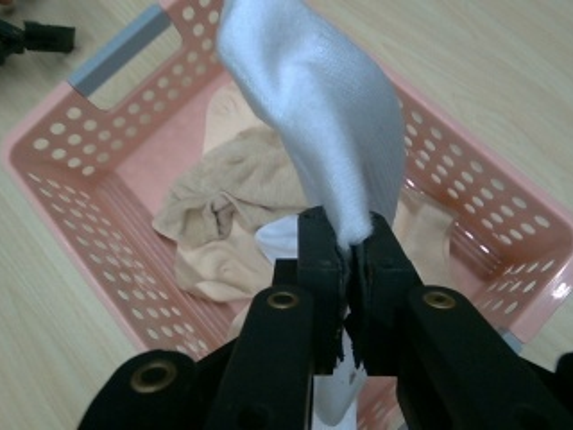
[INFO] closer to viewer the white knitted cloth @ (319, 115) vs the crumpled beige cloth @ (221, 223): white knitted cloth
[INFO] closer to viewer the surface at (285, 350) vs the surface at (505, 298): surface at (285, 350)
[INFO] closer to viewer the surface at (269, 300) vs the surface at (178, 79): surface at (269, 300)
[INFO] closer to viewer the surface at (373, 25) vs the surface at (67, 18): surface at (373, 25)
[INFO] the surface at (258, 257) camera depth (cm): 28.2
